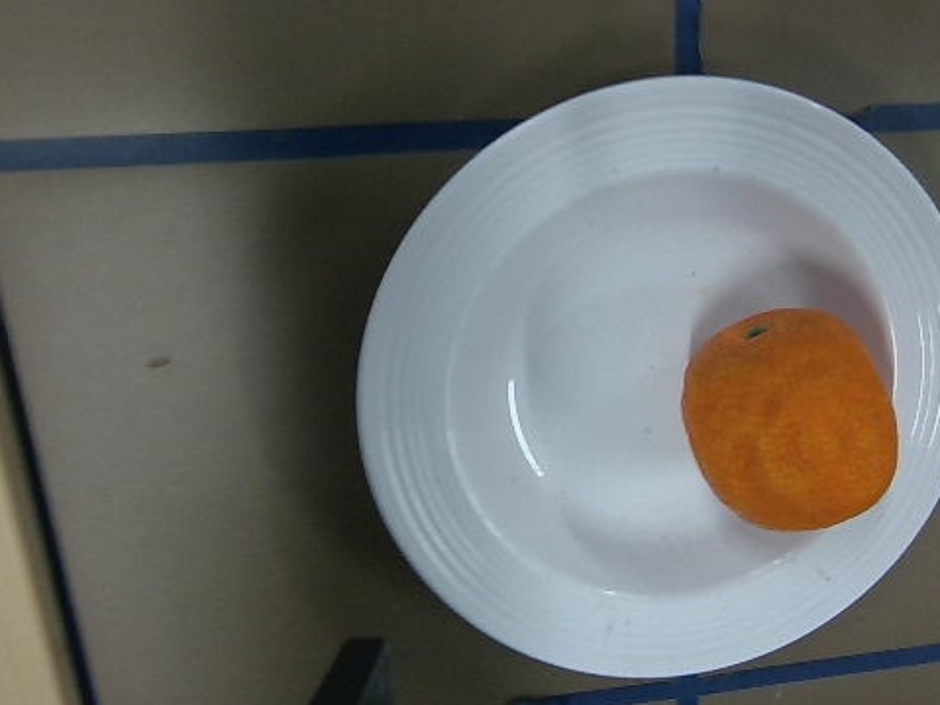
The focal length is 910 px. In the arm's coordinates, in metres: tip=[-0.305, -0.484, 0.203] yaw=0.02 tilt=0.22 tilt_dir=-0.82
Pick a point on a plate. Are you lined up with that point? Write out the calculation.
Plate: pixel (544, 429)
Where the gripper would land: (546, 352)
Gap right in the image ≈ -0.001 m
Gap up in the image ≈ -0.032 m
Image right, in the arm's axes = (cos(yaw), sin(yaw)) = (cos(0.02), sin(0.02)) = (1.000, 0.020)
Image up, in the arm's axes = (-sin(yaw), cos(yaw)) = (-0.020, 1.000)
Move = gap right · image right + gap up · image up = -0.001 · (1.000, 0.020) + (-0.032) · (-0.020, 1.000) = (0.000, -0.032) m
Target = tip + move = (-0.305, -0.484) + (0.000, -0.032) = (-0.305, -0.516) m
Distance to move = √(0.000² + (-0.032)²) = 0.032 m
Lined up (within 0.02 m)? 0.032 ≥ 0.02, so no
